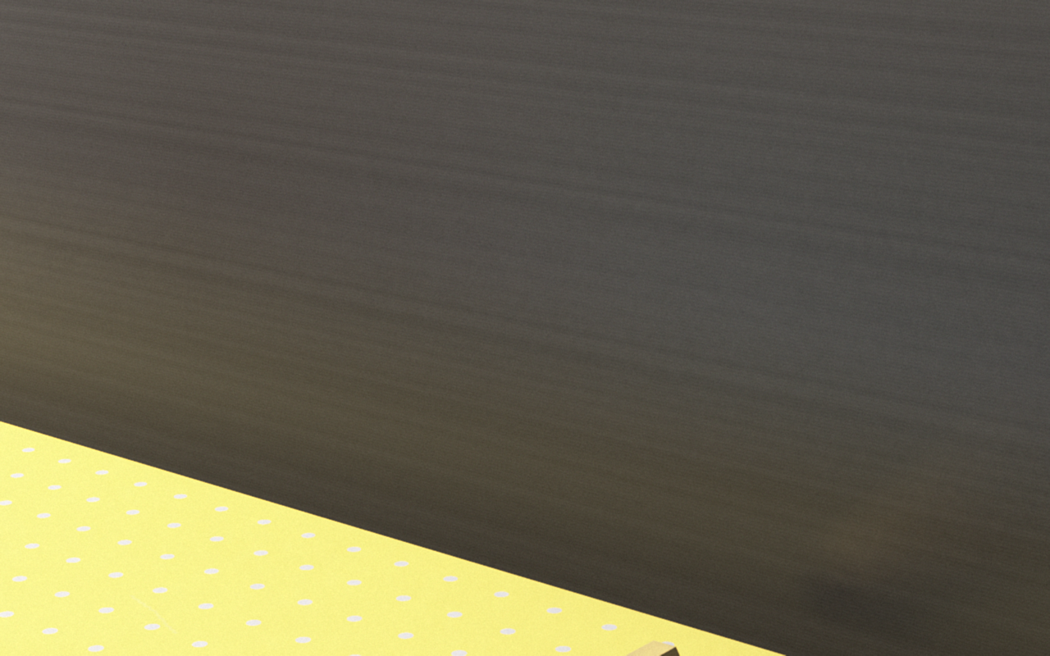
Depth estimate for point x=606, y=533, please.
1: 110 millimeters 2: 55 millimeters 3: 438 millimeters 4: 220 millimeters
3: 438 millimeters

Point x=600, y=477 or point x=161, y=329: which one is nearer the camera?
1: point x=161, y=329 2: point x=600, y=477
2: point x=600, y=477

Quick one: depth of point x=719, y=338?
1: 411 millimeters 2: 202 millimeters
1: 411 millimeters

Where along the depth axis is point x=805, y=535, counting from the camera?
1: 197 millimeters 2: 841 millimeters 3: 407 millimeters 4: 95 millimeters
3: 407 millimeters

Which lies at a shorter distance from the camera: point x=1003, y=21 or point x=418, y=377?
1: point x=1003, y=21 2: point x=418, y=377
1: point x=1003, y=21

